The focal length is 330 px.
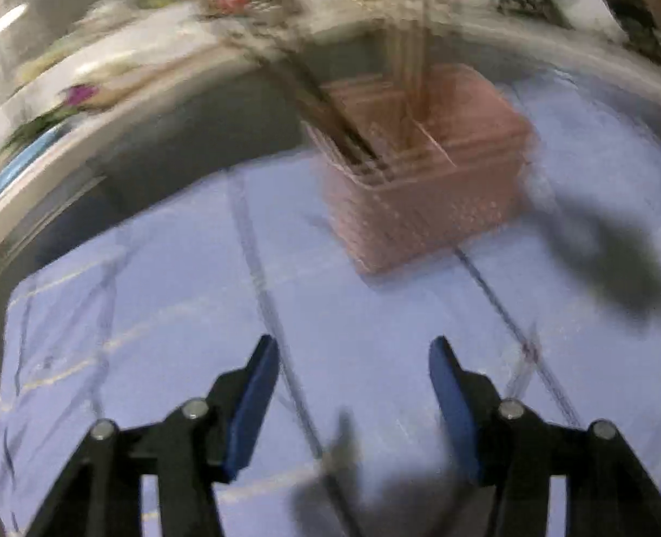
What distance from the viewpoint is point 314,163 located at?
0.387m

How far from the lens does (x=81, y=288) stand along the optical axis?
299 millimetres

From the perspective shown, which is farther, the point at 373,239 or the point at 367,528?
the point at 373,239

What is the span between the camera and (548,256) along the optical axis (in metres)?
0.256

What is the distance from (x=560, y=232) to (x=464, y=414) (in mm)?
285

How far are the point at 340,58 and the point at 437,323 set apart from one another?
28.80 inches

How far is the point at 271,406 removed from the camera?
0.208 metres

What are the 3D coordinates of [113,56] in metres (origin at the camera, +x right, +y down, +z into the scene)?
(-0.609, -0.575, 0.631)

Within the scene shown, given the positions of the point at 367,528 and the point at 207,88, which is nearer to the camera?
the point at 367,528

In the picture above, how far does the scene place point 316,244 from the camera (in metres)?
0.298

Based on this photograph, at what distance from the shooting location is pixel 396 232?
22.5cm

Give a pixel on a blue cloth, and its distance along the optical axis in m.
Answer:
[158,303], 0.274 m

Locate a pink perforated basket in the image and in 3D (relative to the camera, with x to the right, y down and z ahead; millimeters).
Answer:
[429,206], at (67, -42, 216)

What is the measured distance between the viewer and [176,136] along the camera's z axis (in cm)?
50.9

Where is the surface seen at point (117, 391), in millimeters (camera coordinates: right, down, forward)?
(-176, 99, 219)

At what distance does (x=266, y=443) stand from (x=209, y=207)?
0.259 metres

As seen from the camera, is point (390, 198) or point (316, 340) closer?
point (390, 198)

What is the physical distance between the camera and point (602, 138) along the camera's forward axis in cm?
36.3

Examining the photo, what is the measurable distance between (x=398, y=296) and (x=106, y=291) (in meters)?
0.290
